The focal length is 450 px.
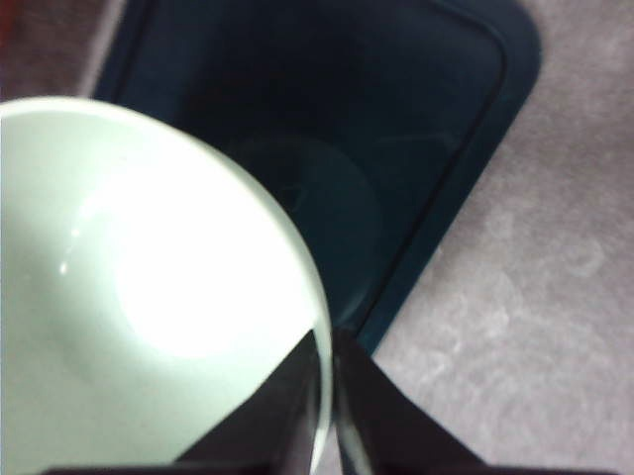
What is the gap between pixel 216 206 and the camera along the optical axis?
0.142 metres

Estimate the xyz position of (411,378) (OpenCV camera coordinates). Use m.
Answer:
(0.037, 0.062, 0.195)

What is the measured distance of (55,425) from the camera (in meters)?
0.149

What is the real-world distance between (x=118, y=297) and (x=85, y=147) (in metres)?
0.058

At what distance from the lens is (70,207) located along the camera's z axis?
0.482ft

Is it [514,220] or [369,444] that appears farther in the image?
[514,220]

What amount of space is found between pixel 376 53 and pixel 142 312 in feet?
0.430

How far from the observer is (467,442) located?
19.6 cm

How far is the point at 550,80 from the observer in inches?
6.53

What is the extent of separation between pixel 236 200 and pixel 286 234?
38mm

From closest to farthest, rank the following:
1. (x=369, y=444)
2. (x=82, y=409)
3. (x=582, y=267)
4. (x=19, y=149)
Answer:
(x=369, y=444)
(x=19, y=149)
(x=82, y=409)
(x=582, y=267)

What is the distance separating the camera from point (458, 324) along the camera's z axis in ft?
0.615

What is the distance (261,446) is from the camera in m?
0.071

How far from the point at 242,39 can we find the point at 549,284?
15.7cm

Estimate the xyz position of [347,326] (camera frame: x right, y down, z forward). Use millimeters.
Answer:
(9, 39, 193)

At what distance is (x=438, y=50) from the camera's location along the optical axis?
0.551 ft

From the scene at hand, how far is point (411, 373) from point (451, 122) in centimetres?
10.6

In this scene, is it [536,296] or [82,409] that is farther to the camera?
[536,296]

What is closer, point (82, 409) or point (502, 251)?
point (82, 409)

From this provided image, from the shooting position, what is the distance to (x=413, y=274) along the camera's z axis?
184 millimetres

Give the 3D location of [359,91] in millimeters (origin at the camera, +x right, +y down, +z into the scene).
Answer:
(13, -57, 177)

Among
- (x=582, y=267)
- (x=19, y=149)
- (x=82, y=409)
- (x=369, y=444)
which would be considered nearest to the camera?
(x=369, y=444)

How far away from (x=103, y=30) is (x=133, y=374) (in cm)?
14.4
